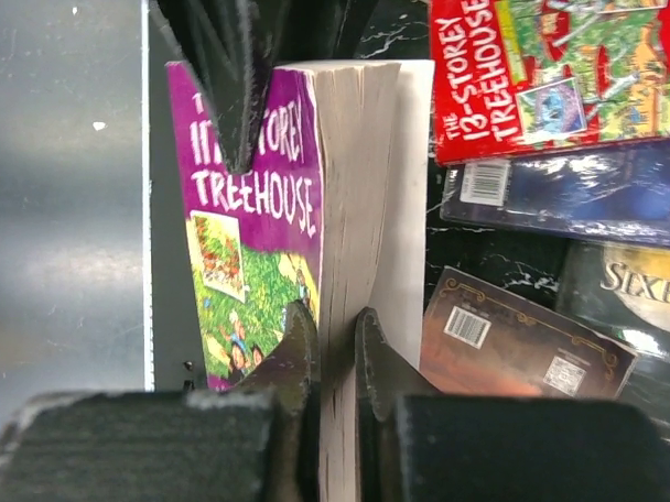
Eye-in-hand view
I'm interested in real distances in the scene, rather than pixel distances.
What's the distance between point (24, 252) and point (136, 182)? 16 cm
Please report the distance between the lens and point (564, 337). 30 cm
Can you see whether point (136, 182) or point (617, 24) is farther from the camera? point (136, 182)
Quick one: depth of point (250, 135)? 15 cm
I need to know: is point (514, 472) over 4.9 cm from the camera? no
Find which of point (24, 252) and point (487, 250) lies farther from the camera. point (24, 252)
Judging from the image, how far is point (617, 24) from point (514, 472)? 35 cm
